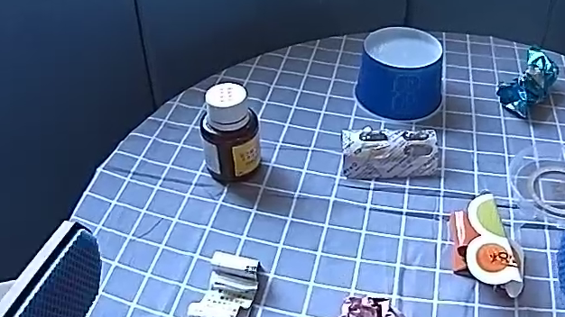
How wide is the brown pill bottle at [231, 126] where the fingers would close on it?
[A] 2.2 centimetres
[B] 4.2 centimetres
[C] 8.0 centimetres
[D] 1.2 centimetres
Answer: [B]
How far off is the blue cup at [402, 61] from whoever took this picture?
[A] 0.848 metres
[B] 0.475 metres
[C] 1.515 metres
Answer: [B]
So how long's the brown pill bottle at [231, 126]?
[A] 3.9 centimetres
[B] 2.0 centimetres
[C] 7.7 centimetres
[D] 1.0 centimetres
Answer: [C]
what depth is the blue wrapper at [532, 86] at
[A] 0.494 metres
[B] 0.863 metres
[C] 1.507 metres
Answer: [A]
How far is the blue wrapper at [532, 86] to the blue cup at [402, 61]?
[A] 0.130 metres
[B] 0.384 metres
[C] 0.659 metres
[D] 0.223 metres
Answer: [A]
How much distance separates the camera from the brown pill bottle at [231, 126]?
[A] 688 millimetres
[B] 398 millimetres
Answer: [B]
